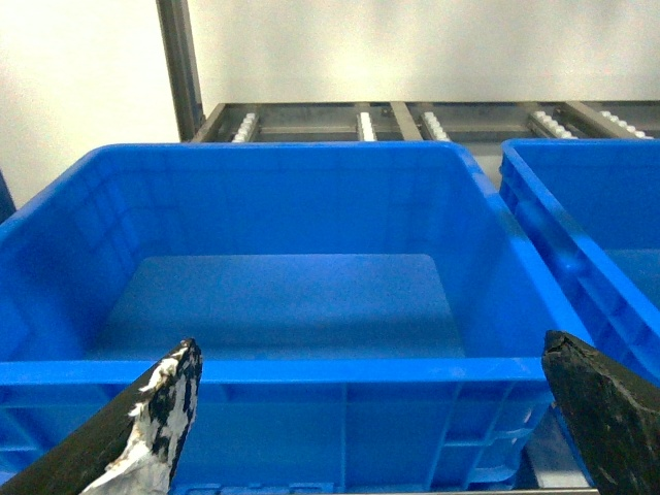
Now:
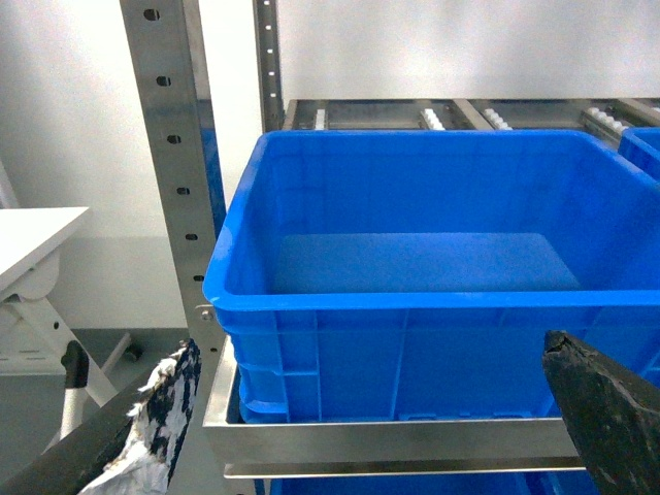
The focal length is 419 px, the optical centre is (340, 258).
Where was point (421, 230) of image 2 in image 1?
[296, 251]
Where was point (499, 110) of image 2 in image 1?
[439, 114]
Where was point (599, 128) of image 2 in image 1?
[543, 132]
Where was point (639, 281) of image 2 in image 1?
[489, 320]
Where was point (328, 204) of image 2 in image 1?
[186, 224]
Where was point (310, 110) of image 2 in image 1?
[239, 115]
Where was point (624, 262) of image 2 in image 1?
[480, 296]
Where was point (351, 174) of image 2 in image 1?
[204, 191]
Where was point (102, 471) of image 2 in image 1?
on the gripper
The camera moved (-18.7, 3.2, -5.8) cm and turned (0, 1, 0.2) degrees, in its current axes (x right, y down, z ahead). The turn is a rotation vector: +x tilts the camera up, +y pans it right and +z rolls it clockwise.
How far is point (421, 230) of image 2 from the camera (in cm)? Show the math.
In image 1: (296, 251)
Lens distortion: small
Corrected for the turn = (296, 251) rotated by (0, -1, -0.2) degrees = (289, 251)
Shift in x = 289 - 421 = -132 px
Pixels from centre = 289 - 340 = -51 px
Depth = (focal length · move right - pixels from centre · move ahead) / shift = (419 · (-18.7) - (-51) · (-5.8)) / (-132) = (-7835.3 - 295.8) / (-132) = -8131.1 / (-132) = 61.6 cm
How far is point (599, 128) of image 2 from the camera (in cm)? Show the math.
In image 1: (543, 132)
Lens distortion: small
Corrected for the turn = (543, 132) rotated by (0, -1, -0.2) degrees = (534, 132)
Shift in x = 534 - 599 = -65 px
Pixels from centre = 534 - 340 = 194 px
Depth = (focal length · move right - pixels from centre · move ahead) / shift = (419 · (-18.7) - 194 · (-5.8)) / (-65) = (-7835.3 - (-1125.2)) / (-65) = -6710.1 / (-65) = 103.2 cm
